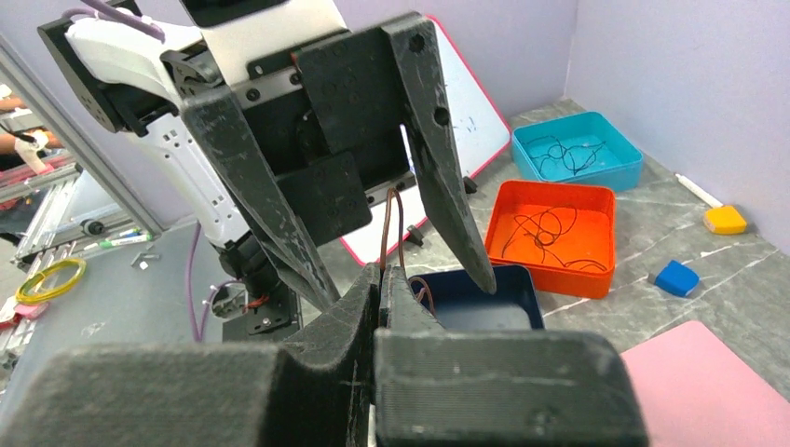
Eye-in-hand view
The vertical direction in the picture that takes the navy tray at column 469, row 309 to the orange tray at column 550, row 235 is up.
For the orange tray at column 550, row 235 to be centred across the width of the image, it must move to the left.
